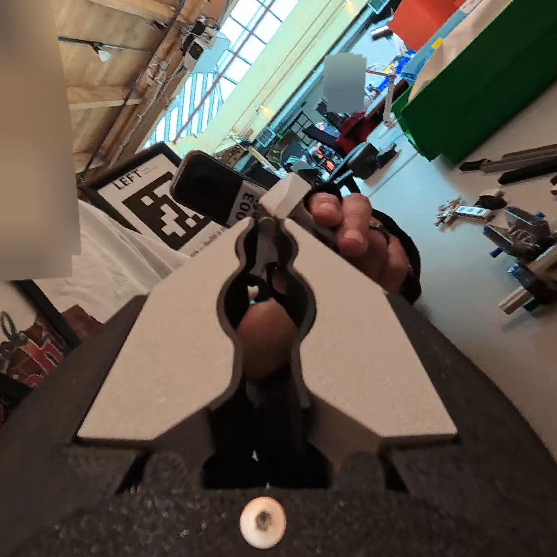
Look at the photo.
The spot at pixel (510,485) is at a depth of 60mm.
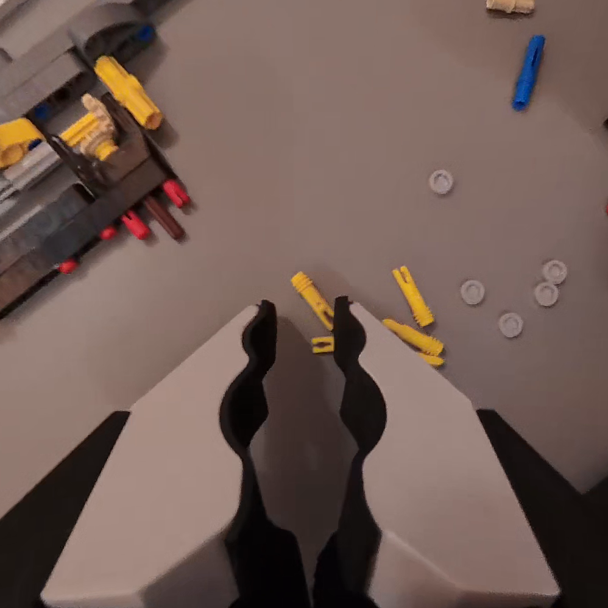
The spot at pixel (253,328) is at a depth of 123mm.
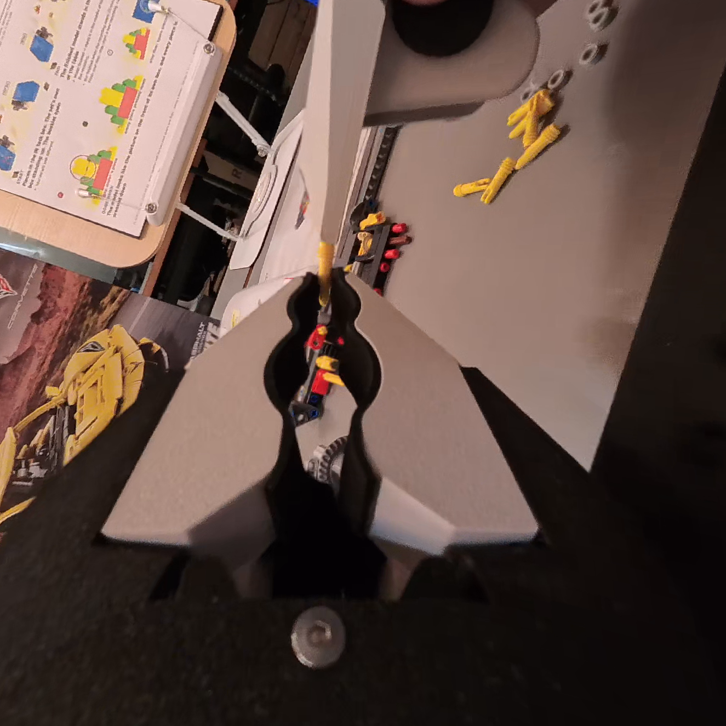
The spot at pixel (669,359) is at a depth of 106mm.
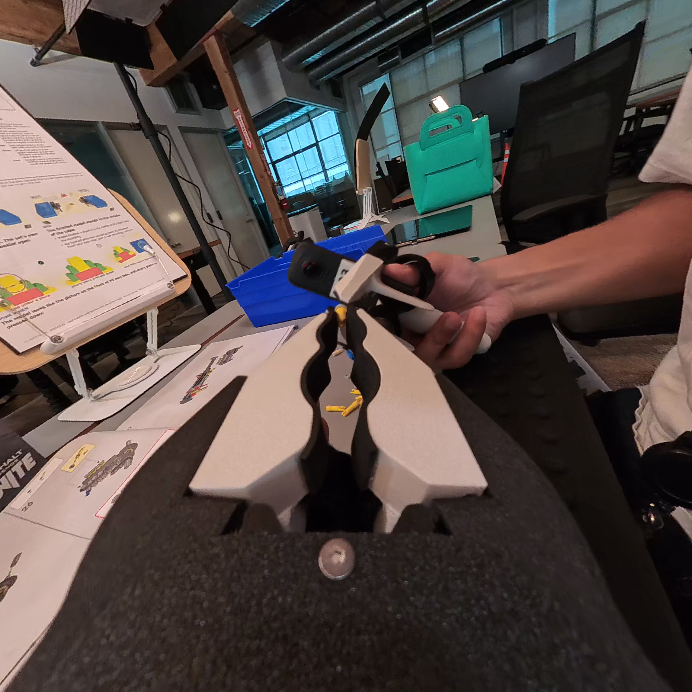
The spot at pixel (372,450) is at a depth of 72mm.
